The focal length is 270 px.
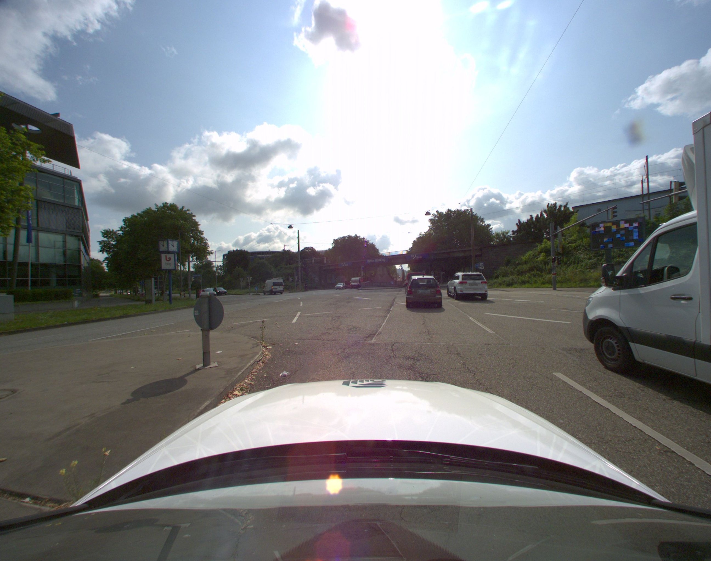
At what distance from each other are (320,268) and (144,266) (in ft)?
134

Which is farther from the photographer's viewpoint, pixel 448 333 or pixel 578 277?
pixel 448 333

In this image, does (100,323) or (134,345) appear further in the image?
(100,323)

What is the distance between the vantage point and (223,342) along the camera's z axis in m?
6.66

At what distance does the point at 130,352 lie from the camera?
237 inches

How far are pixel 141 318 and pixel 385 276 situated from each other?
48.2 meters

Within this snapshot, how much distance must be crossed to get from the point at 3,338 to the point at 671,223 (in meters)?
19.3

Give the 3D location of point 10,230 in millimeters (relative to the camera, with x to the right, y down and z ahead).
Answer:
(-17751, -2419, 13477)

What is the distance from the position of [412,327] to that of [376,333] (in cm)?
146

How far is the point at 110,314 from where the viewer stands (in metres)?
15.8

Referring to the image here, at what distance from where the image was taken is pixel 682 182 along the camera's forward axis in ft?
9.21

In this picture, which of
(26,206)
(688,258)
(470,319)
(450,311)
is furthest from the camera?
(26,206)

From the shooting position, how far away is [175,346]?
21.1ft

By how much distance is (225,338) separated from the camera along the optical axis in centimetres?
715

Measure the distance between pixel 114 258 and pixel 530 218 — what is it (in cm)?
8650

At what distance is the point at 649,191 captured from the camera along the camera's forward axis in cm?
312

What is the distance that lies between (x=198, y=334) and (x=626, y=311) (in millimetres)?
9680

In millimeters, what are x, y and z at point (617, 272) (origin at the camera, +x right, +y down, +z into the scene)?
(3808, -92, 3944)

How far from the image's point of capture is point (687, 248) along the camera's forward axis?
2.77 meters

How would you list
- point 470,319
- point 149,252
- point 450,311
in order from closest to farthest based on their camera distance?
point 470,319
point 450,311
point 149,252

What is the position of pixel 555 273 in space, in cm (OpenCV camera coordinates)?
(2191, -60, 2998)

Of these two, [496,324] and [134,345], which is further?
[496,324]

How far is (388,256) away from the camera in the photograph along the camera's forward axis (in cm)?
5877
